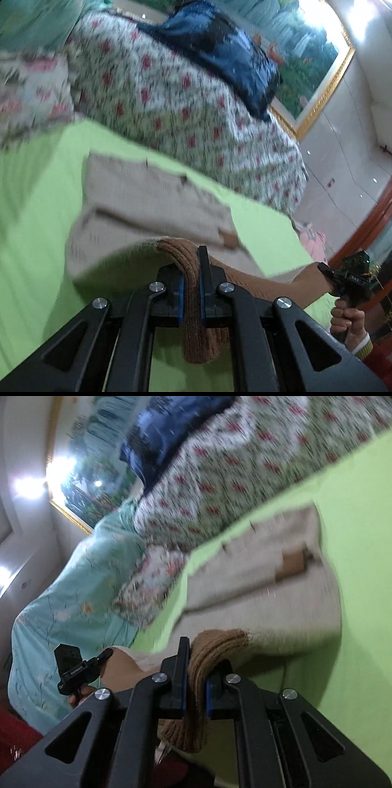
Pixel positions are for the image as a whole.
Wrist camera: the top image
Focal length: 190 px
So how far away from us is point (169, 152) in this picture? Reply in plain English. It's about 66.1 cm away.
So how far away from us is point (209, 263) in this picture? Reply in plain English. It's about 9.6 cm away.
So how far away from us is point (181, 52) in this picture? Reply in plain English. It's about 47.2 cm away.
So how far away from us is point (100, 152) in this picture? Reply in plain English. It's about 42.3 cm away.
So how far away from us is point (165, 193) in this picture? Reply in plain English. It's about 49.5 cm away.
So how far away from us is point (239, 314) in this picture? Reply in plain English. It's about 5.8 cm away.
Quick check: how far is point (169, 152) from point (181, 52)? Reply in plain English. The distance is about 36.3 cm.
